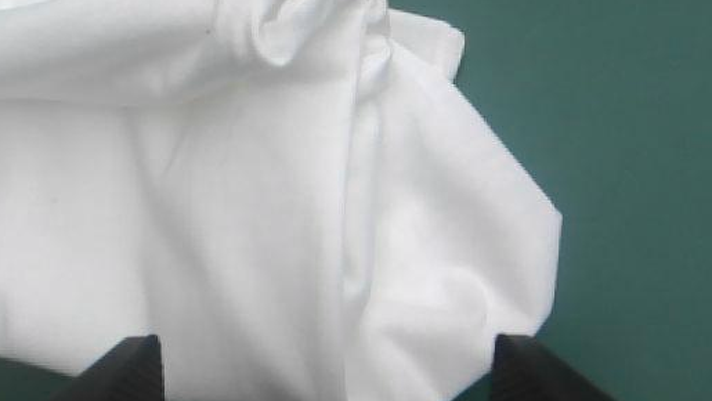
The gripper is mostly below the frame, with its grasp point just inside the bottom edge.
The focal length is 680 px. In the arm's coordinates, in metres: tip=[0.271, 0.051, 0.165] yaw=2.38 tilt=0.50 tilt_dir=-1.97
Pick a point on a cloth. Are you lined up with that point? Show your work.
Cloth: at (163, 122)
Where the gripper would land: (363, 345)
Offset right in the picture: about -0.064 m
Offset up in the picture: about 0.065 m
Picture right, in the arm's axes = (cos(yaw), sin(yaw)) = (cos(2.38), sin(2.38)) = (-0.724, 0.690)
Picture up, in the arm's axes = (-sin(yaw), cos(yaw)) = (-0.690, -0.724)
Move = offset right * picture right + offset up * picture up = -0.064 * (-0.724, 0.690) + 0.065 * (-0.690, -0.724) = (0.001, -0.091) m
Goal = tip + move = (0.271, 0.051) + (0.001, -0.091) = (0.272, -0.040) m
Length of the move = sqrt(0.001^2 + (-0.091)^2) = 0.091 m
Lined up (within 0.02 m)? 0.091 >= 0.02, so no
